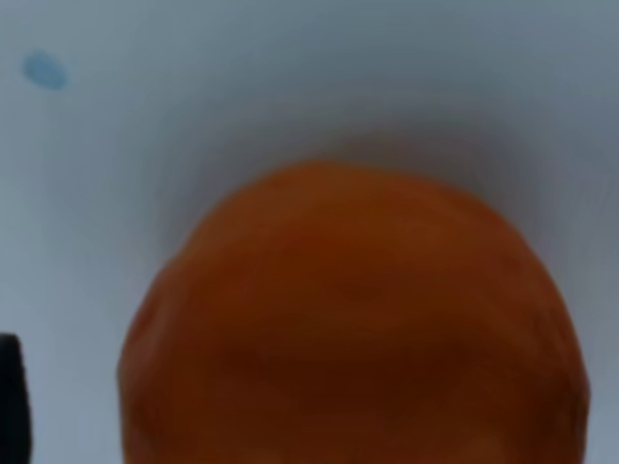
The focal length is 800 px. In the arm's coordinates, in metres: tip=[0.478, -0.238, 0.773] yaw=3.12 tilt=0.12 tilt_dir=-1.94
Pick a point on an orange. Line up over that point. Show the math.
Orange: at (355, 330)
Going straight down, the gripper lands at: (331, 369)
Offset right in the image ≈ 0.003 m
Offset up in the image ≈ 0.010 m
Image right, in the arm's axes = (cos(yaw), sin(yaw)) = (cos(3.12), sin(3.12)) = (-1.000, 0.022)
Image up, in the arm's axes = (-sin(yaw), cos(yaw)) = (-0.022, -1.000)
Move = offset right × image right + offset up × image up = 0.003 × (-1.000, 0.022) + 0.010 × (-0.022, -1.000) = (-0.003, -0.010) m
Goal = tip + move = (0.478, -0.238) + (-0.003, -0.010) = (0.475, -0.248) m
Length of the move = √((-0.003)² + (-0.010)²) = 0.010 m
Lined up to begin with (within 0.02 m)? 0.010 < 0.02, so yes
